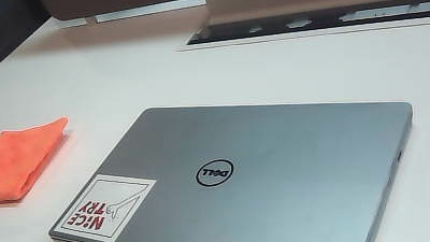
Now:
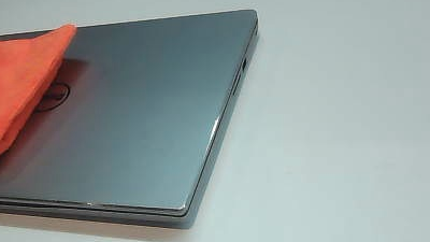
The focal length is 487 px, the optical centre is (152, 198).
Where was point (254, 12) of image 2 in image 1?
[409, 105]
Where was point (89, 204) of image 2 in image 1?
out of view
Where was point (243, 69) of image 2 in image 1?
[398, 160]
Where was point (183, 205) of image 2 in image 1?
out of view
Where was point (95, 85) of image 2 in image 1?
[256, 165]
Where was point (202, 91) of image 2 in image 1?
[359, 182]
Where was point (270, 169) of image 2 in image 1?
out of view
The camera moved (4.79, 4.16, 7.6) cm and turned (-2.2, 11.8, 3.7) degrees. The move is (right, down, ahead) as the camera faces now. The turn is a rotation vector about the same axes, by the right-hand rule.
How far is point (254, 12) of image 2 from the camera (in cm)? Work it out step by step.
Match in image 1: (409, 105)
Lens distortion: small
Without the rotation = (409, 105) rotated by (2.2, -11.8, -3.7) degrees = (287, 81)
Shift in y = 81 - 12 = 69 px
Pixels from centre = 81 - 198 = -117 px
Depth = (focal length * move down - pixels from centre * move ahead) / shift = (487 * 4.16 - (-117) * 7.6) / 69 = (2025.92 - (-889.2)) / 69 = 2915.12 / 69 = 42.2 cm
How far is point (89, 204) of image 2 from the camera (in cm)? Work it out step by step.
Match in image 1: out of view, so can't triangulate
Estimated depth ≈ 32.4 cm
